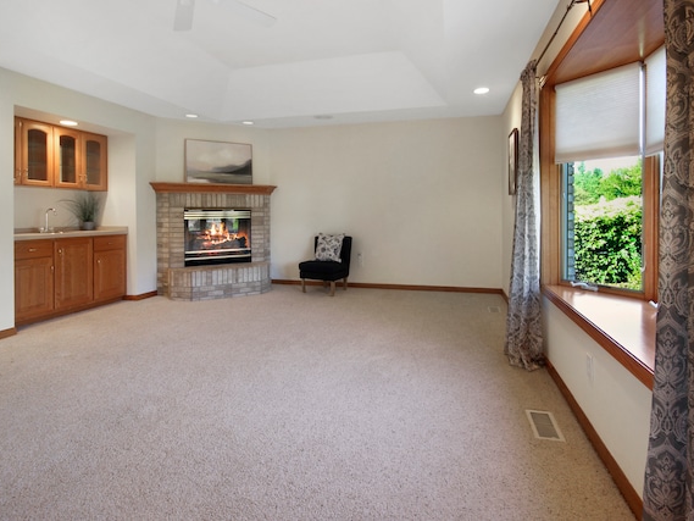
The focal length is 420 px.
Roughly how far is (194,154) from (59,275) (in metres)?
2.51

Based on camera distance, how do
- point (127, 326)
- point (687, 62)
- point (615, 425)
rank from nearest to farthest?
point (687, 62), point (615, 425), point (127, 326)

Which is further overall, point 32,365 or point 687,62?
point 32,365

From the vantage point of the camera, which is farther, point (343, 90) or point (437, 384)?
point (343, 90)

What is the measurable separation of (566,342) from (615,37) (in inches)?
68.0

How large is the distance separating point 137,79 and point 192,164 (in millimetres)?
1842

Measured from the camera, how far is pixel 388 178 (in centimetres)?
643

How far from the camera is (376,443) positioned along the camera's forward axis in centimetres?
206

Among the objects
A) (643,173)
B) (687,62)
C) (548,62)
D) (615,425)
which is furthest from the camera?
(548,62)

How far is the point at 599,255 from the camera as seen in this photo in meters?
2.82

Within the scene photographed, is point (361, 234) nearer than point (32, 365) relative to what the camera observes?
No

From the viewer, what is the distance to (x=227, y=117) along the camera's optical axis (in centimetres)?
580

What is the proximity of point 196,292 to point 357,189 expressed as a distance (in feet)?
9.38

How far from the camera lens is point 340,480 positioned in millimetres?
1761

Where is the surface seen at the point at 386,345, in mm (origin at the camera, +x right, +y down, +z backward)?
(342, 752, -3670)

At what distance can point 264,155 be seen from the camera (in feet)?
22.3

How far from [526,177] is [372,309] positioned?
260 centimetres

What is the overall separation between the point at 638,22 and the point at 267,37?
3384 mm

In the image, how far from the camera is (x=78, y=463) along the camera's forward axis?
6.13ft

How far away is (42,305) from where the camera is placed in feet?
14.2

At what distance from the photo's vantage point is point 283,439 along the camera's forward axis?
2087 mm

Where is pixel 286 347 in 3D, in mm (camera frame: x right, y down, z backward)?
(-533, 754, -3620)

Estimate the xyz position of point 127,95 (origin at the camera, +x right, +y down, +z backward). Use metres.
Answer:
(-2.45, -1.83, -4.61)
